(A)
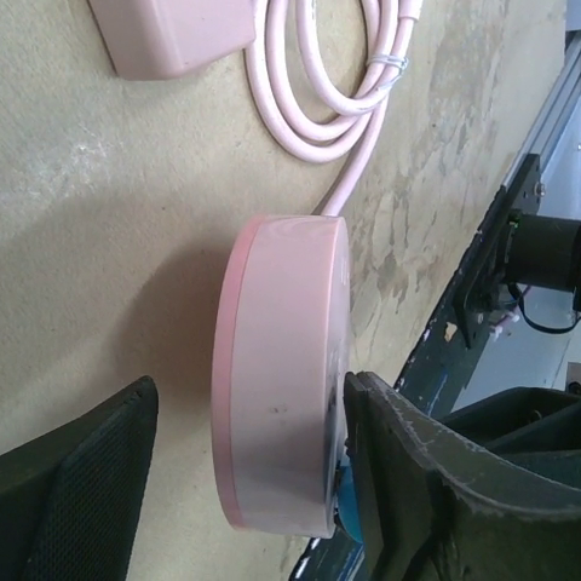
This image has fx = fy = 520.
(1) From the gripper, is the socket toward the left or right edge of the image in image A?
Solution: left
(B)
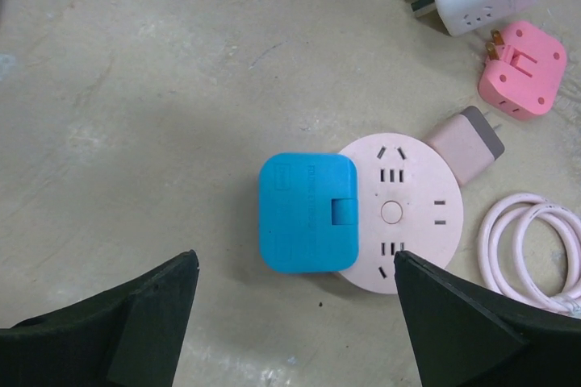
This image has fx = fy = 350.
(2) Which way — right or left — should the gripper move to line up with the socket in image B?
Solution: right
